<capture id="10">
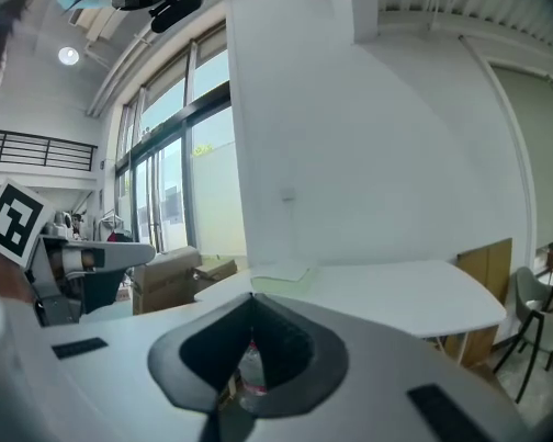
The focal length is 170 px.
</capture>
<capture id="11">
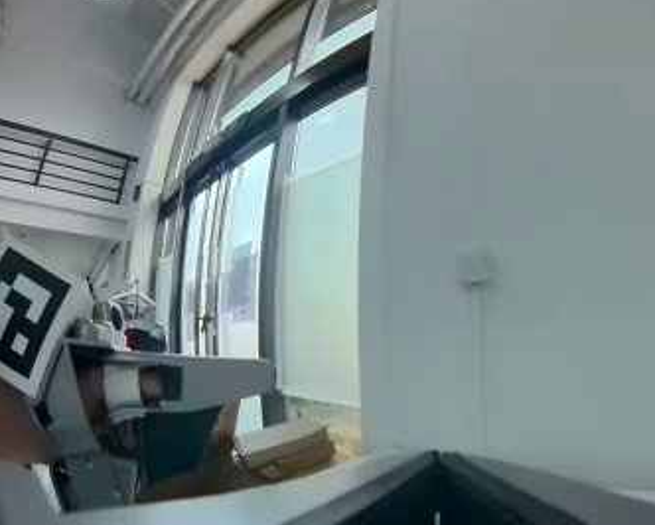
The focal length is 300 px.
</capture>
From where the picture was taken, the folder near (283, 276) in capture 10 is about 728 mm away.
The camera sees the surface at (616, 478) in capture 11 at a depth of 311 mm.
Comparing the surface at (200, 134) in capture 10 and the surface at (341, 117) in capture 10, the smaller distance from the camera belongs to the surface at (341, 117) in capture 10.
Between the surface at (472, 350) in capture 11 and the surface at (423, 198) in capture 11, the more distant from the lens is the surface at (423, 198) in capture 11.
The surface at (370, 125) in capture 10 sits 918 mm from the camera.
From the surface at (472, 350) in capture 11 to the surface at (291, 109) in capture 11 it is 1995 mm.
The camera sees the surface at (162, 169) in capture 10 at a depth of 2106 mm.
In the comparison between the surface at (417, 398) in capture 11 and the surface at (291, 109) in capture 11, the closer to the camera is the surface at (417, 398) in capture 11.
